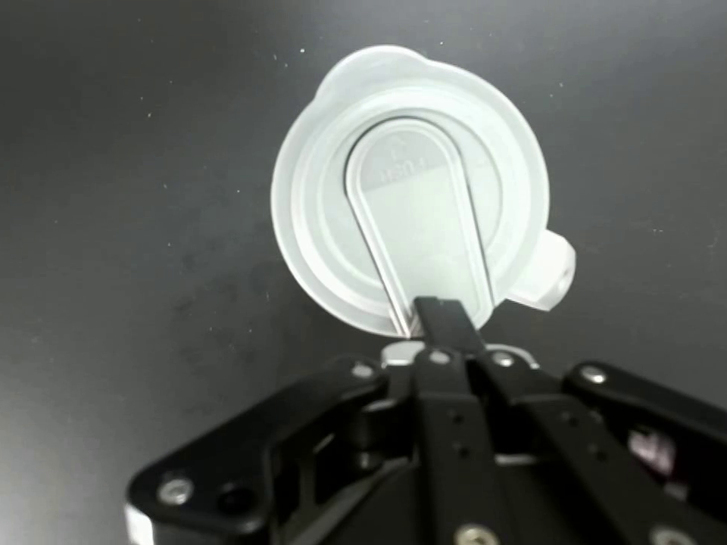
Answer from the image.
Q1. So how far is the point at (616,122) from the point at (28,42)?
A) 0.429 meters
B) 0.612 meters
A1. A) 0.429 meters

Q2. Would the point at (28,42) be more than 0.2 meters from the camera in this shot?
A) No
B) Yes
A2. B) Yes

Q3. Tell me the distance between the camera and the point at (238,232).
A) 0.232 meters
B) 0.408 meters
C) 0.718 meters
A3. B) 0.408 meters

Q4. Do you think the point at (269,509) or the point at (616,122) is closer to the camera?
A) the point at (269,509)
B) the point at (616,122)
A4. A) the point at (269,509)

